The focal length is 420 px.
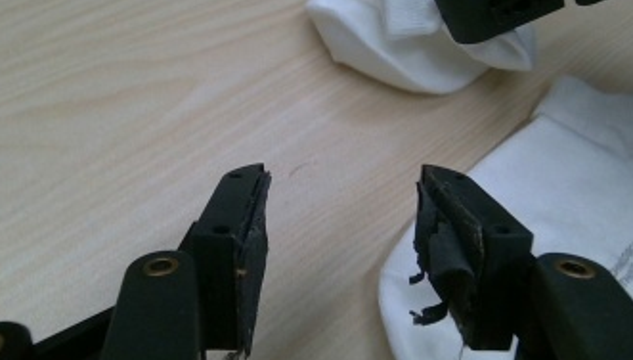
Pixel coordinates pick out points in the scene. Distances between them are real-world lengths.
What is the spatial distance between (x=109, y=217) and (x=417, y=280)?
4.03 inches

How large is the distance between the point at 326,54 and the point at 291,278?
10.9 cm

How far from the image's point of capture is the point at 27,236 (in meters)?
0.13

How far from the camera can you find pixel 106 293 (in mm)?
124

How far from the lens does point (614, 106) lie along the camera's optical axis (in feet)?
0.64

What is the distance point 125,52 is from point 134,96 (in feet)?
0.08

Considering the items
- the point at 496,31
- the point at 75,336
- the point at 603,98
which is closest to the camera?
the point at 75,336

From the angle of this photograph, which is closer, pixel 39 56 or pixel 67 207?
pixel 67 207

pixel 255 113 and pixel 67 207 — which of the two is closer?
pixel 67 207

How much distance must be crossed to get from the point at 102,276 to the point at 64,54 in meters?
0.10

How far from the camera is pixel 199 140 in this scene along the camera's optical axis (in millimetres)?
158

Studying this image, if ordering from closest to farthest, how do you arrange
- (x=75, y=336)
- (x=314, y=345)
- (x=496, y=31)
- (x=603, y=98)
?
(x=75, y=336), (x=314, y=345), (x=496, y=31), (x=603, y=98)

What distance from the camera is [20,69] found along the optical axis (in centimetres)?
16.2

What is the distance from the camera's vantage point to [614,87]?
8.42 inches

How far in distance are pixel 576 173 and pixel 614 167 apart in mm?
22

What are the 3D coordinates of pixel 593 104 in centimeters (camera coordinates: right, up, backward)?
(12.6, 3.4, -19.0)

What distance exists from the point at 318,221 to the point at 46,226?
0.09m

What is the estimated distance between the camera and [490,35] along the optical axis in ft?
0.52

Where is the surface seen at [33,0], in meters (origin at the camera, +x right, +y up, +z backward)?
(-0.128, 0.081, -0.183)

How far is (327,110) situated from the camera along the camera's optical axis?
0.576 ft

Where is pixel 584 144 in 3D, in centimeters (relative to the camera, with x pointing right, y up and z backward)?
(11.7, 1.5, -18.2)

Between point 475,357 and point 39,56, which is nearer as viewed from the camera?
point 475,357

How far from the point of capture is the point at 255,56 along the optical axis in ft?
0.61
